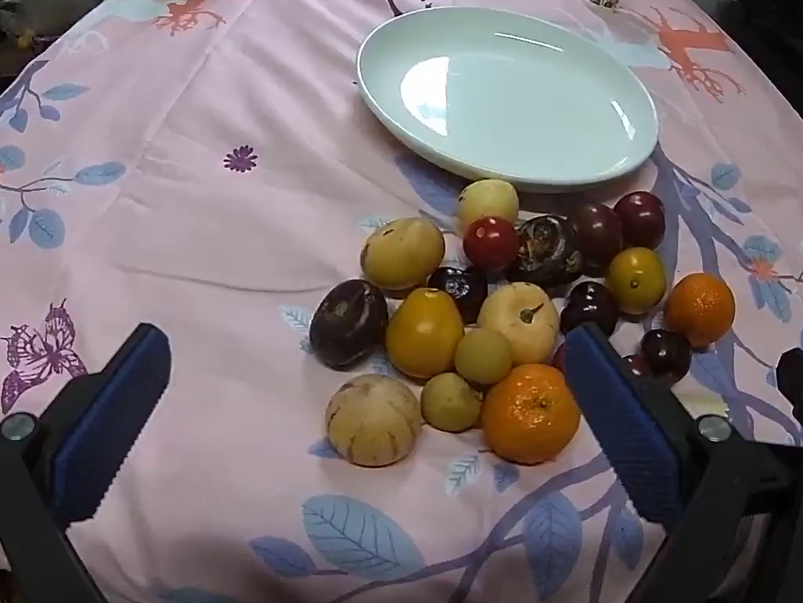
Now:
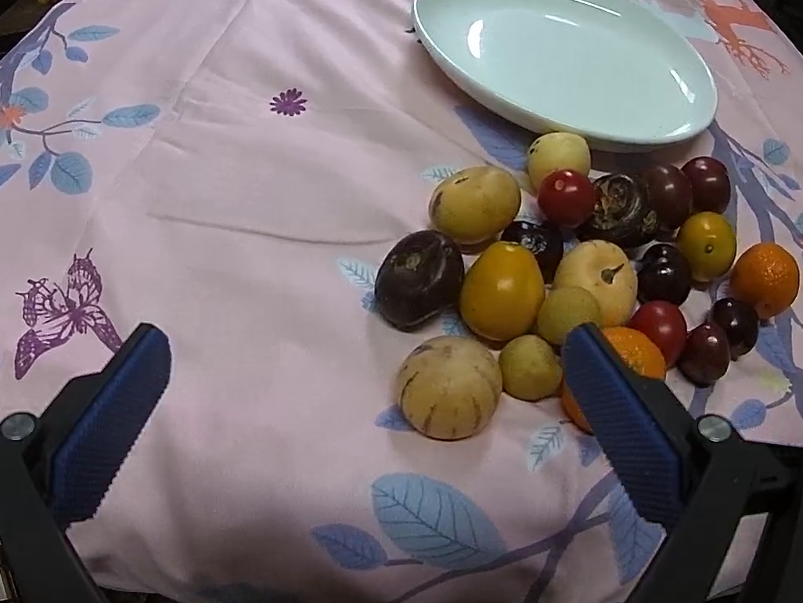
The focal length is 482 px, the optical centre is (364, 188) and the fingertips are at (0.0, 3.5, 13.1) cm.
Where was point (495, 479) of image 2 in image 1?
[415, 502]
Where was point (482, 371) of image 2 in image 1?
[397, 407]
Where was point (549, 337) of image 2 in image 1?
[465, 374]
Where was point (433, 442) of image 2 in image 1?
[359, 469]
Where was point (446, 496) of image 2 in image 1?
[369, 516]
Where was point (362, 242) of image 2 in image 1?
[302, 290]
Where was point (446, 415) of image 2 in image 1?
[365, 445]
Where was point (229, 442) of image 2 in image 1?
[179, 465]
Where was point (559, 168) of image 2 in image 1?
[484, 215]
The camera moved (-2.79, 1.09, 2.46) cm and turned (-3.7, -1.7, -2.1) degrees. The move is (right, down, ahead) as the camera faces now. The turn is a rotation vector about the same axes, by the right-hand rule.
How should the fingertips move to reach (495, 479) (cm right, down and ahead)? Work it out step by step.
Match in image 1: (415, 502)
Lens distortion: too large to triangulate
Depth by eye ≈ 15.4 cm
Right of the camera ≈ 5.0 cm
Down from the camera ≈ 11.1 cm
Offset = (right, down, depth) - fingertips = (5.0, 11.1, 15.4) - (0.0, 3.5, 13.1) = (5.0, 7.6, 2.3) cm
Between the fingers? no
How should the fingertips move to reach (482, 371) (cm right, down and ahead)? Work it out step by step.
Match in image 1: (397, 407)
Lens distortion: too large to triangulate
Depth by eye ≈ 16.5 cm
Right of the camera ≈ 4.4 cm
Down from the camera ≈ 6.8 cm
Offset = (right, down, depth) - fingertips = (4.4, 6.8, 16.5) - (0.0, 3.5, 13.1) = (4.4, 3.3, 3.4) cm
Between the fingers? no
